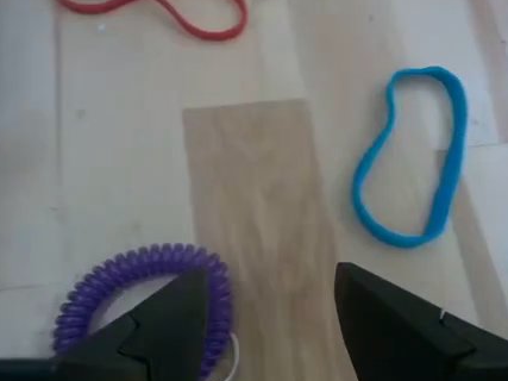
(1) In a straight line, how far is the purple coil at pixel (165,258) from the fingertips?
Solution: About 3.7 cm.
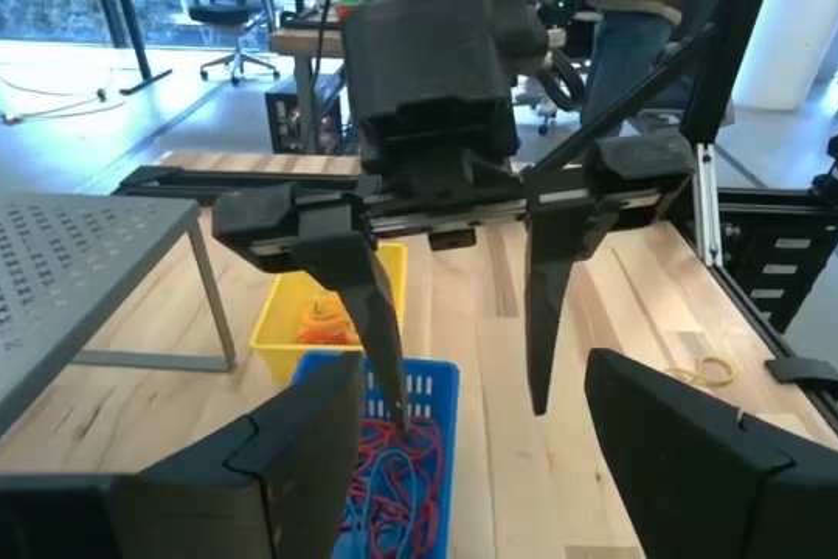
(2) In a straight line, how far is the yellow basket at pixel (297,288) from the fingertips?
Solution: About 38.3 cm.
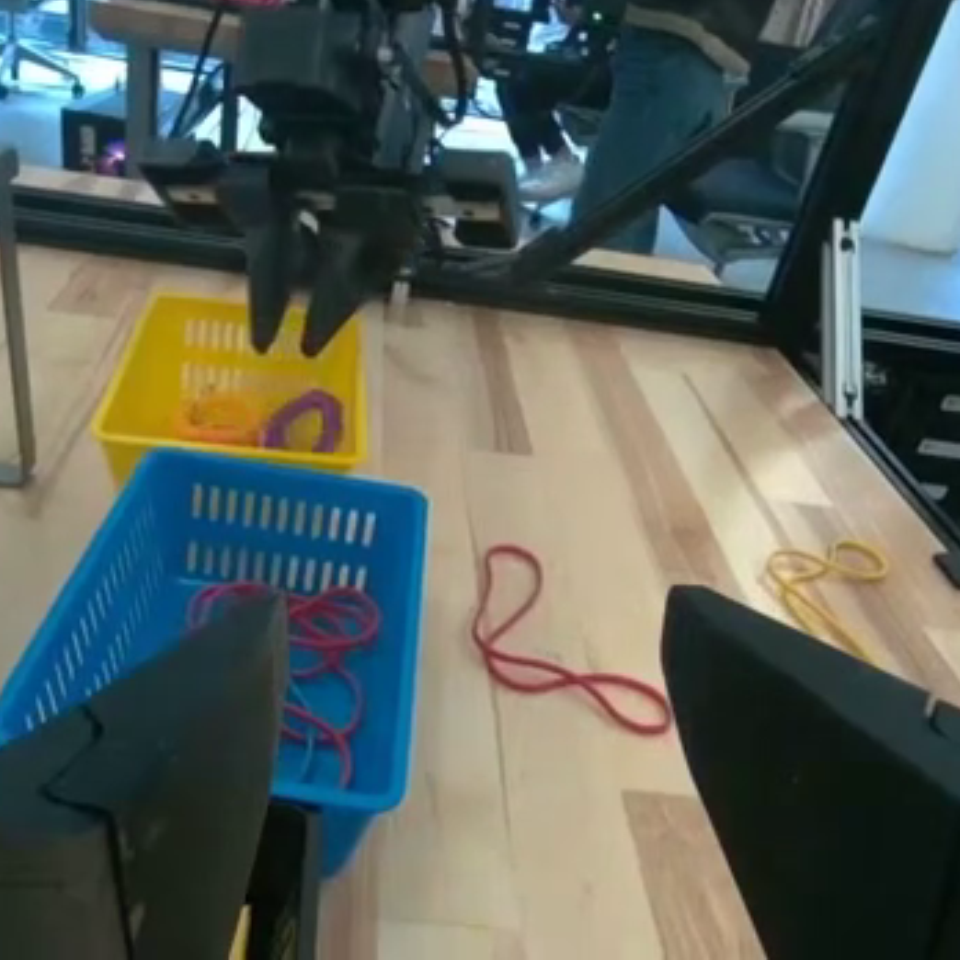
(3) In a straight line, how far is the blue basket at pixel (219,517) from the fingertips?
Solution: About 27.0 cm.
